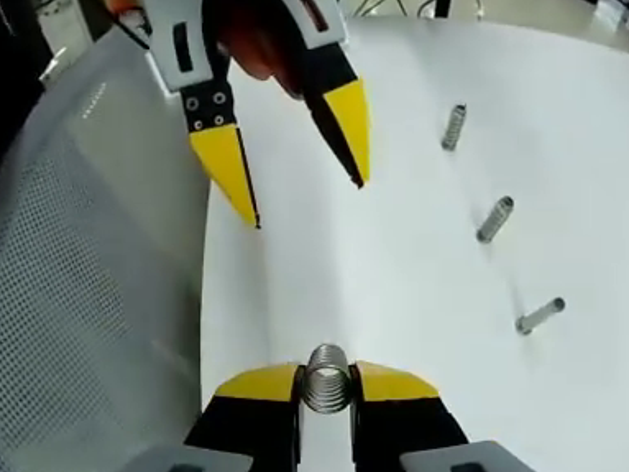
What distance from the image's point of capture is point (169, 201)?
332 millimetres

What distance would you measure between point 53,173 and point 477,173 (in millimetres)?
398

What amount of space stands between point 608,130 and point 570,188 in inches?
7.65

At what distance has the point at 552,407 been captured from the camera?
213mm

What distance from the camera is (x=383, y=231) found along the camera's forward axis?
30.6 centimetres

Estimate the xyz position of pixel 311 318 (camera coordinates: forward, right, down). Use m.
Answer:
(0.269, -0.003, 0.065)

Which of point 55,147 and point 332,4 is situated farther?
point 55,147

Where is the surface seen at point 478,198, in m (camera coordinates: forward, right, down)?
(0.320, 0.165, -0.036)

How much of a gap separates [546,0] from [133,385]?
14.424 ft

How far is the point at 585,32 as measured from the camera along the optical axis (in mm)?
2177

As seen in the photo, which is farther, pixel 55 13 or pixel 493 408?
pixel 55 13

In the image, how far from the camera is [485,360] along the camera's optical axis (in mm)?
242

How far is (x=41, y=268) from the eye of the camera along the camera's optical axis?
0.655 ft

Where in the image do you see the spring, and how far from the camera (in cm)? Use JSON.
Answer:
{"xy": [327, 377], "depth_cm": 11.5}

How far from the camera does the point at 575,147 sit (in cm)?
35.5

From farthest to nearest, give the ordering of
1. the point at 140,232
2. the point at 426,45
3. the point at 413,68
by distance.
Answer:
the point at 426,45 > the point at 413,68 > the point at 140,232

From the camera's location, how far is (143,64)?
11.45 inches

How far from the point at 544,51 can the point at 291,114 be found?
0.516 meters
